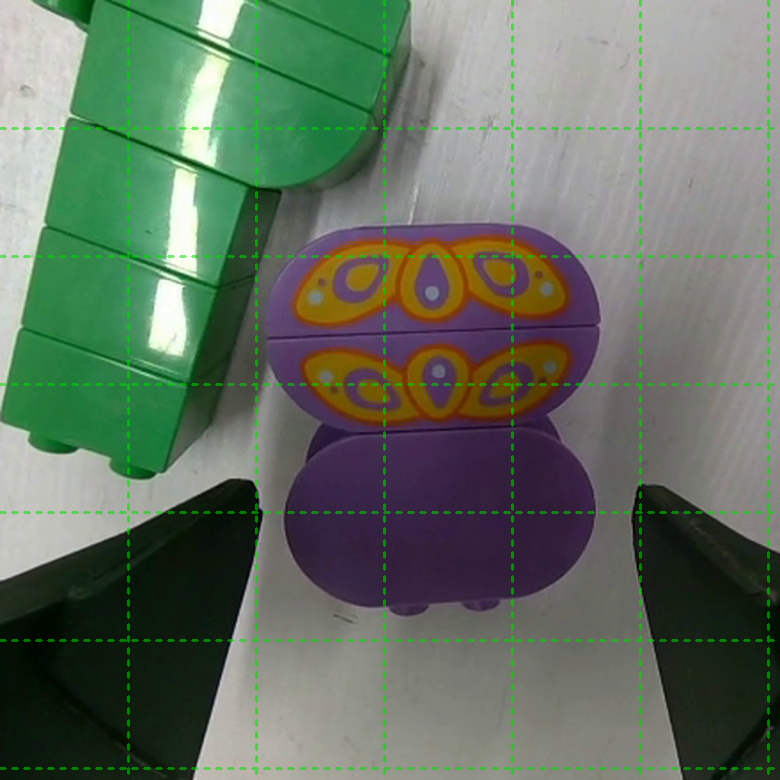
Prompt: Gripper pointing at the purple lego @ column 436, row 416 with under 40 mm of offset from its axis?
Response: Yes

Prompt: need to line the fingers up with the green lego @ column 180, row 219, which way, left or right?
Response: Left

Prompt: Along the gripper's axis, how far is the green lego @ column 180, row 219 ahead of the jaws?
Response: 23 mm

